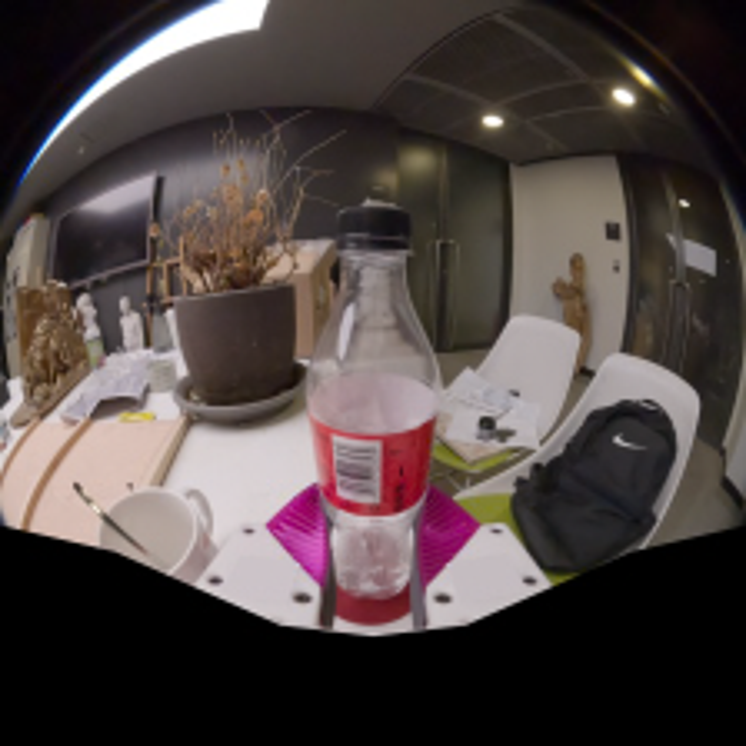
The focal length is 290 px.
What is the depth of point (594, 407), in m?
0.62
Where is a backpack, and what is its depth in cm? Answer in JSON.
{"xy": [577, 511], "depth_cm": 43.2}
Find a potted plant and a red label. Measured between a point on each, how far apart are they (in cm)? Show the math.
Potted plant: pixel (234, 321), depth: about 37.9 cm
Red label: pixel (361, 474), depth: about 10.0 cm
Gap in the image plane: about 22.4 cm
Depth gap = 37.9 - 10.0 = 27.9 cm
Total distance = sqrt(gap in the image plane^2 + depth gap^2) = sqrt(22.4^2 + 27.9^2) = 35.8 cm
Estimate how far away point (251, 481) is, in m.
0.30
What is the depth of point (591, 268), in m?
2.38
